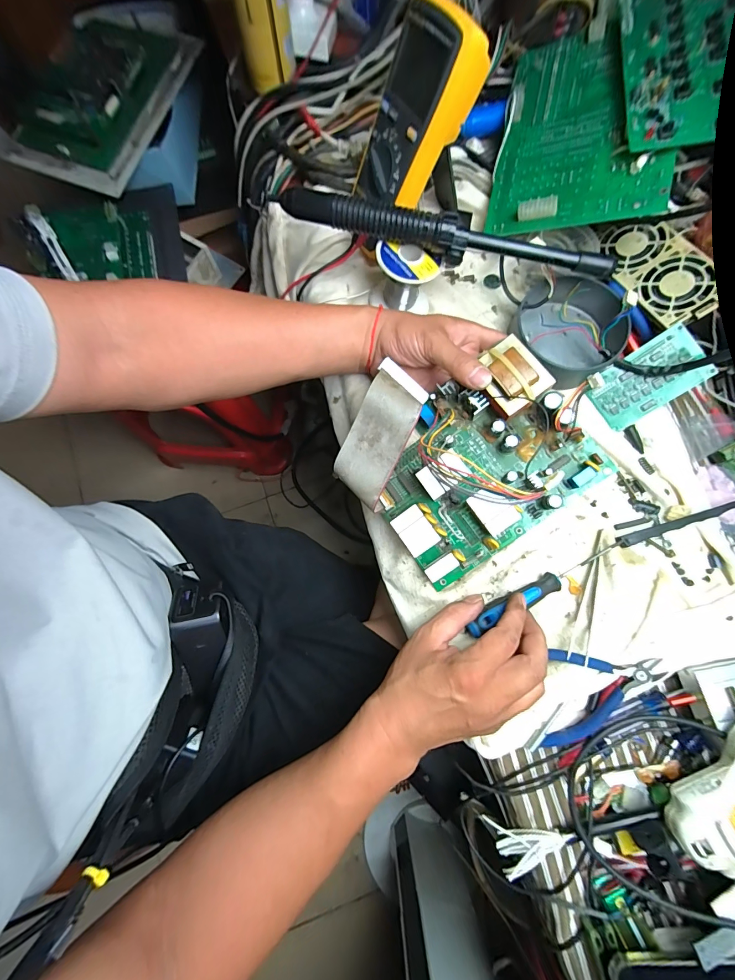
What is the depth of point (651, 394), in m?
0.35
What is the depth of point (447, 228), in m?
0.32
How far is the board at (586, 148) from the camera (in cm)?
36.5
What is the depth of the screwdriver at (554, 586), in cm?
33.0
